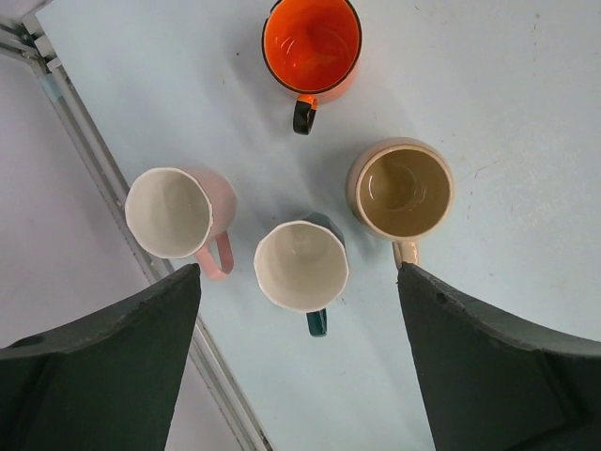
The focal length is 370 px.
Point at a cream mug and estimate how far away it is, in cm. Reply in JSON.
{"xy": [399, 183], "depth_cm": 40.1}
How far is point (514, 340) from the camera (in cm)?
7.2
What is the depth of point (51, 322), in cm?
35.1
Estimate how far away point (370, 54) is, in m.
0.39
